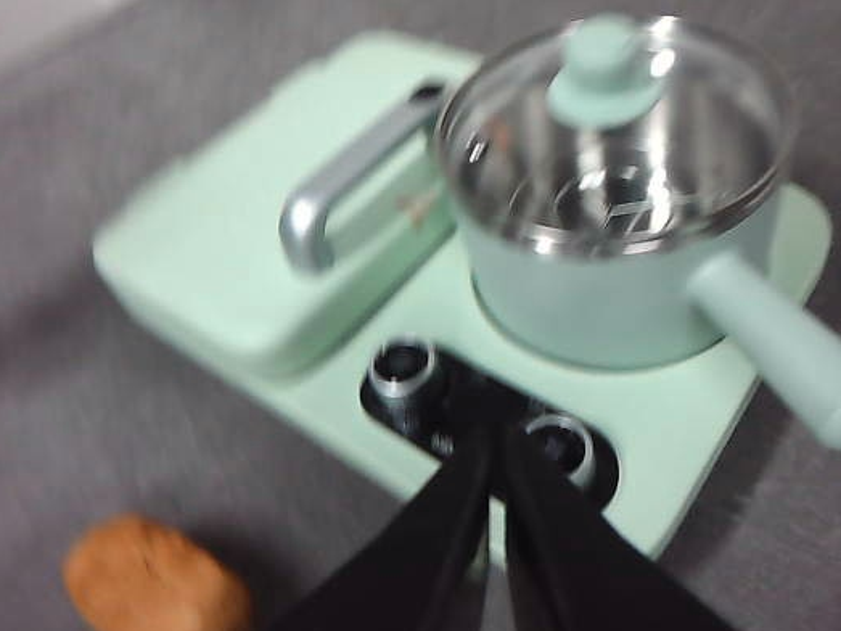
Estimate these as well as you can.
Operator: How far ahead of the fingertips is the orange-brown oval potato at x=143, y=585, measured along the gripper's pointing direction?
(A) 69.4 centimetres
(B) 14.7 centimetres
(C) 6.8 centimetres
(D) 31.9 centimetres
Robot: B
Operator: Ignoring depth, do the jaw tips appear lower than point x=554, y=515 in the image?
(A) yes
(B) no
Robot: B
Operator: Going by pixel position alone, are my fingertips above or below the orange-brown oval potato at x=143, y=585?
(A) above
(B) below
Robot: A
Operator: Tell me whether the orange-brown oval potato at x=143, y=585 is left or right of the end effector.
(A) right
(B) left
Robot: B
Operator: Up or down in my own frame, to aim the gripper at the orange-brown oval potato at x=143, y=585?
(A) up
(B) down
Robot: B
